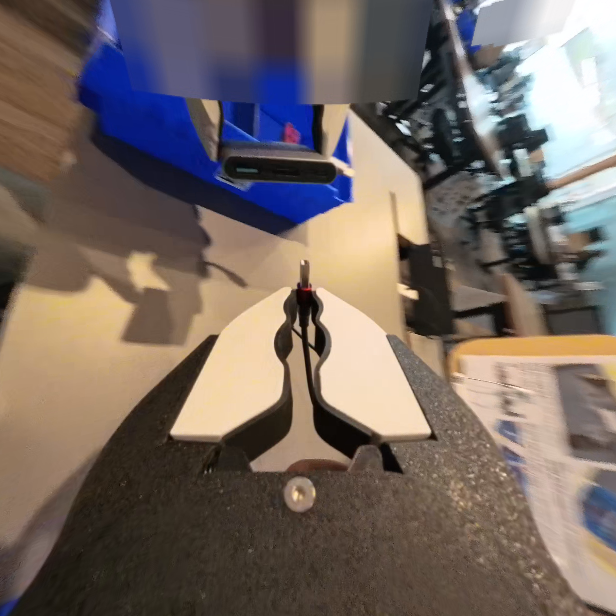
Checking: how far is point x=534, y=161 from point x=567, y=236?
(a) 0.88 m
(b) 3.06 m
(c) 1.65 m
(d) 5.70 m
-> c
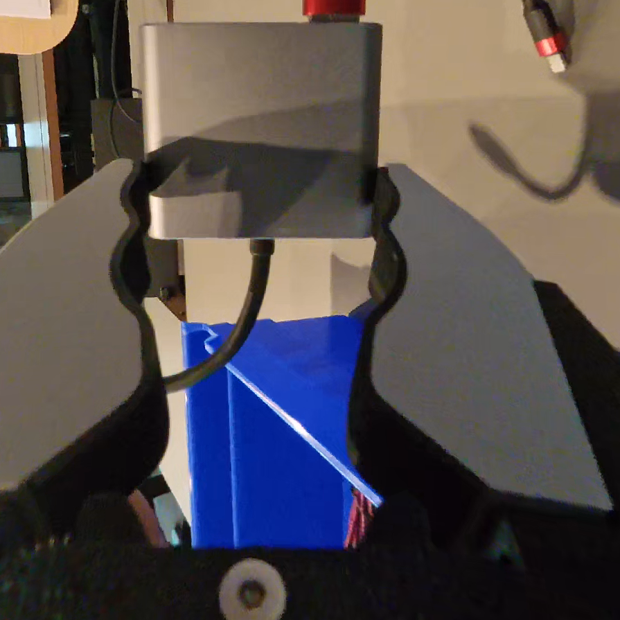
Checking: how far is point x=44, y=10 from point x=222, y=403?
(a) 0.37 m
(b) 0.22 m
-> a
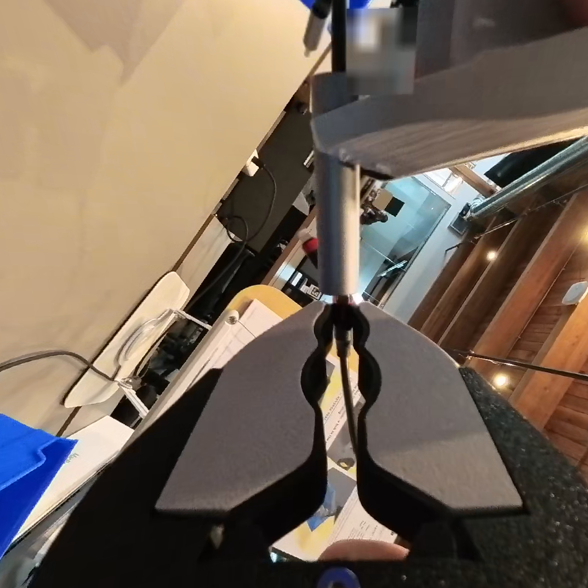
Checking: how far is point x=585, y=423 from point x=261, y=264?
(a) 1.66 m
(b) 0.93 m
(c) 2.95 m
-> c
